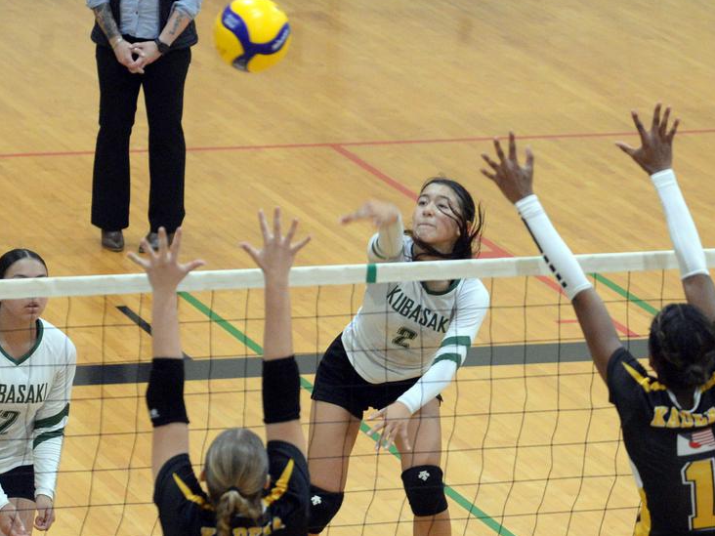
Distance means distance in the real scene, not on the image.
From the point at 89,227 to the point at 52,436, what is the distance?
28.1 feet

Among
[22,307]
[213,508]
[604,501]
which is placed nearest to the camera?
[213,508]

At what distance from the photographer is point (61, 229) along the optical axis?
1865cm

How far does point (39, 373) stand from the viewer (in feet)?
33.8

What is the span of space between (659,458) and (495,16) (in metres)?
22.1

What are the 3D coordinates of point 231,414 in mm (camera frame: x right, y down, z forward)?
(-645, 747, 14227)

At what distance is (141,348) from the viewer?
15.5m

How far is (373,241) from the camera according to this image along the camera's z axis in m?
10.9

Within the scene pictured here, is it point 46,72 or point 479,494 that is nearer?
point 479,494

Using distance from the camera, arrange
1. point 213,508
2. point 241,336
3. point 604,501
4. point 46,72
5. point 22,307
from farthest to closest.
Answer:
point 46,72
point 241,336
point 604,501
point 22,307
point 213,508

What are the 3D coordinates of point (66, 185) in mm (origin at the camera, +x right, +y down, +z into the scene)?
(-2086, -589, 20028)

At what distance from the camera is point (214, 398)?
571 inches

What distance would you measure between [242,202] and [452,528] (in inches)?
292

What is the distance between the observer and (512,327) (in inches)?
646

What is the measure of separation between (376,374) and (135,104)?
7276 mm

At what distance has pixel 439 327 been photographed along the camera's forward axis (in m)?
11.1

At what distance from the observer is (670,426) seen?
7.67m

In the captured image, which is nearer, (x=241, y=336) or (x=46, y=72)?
(x=241, y=336)

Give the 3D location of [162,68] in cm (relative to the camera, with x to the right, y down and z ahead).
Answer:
(-123, -125, 1754)

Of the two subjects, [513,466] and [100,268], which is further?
[100,268]

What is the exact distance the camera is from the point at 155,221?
18024 millimetres

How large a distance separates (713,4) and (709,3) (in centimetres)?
6

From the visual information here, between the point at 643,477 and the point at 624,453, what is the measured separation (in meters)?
6.07
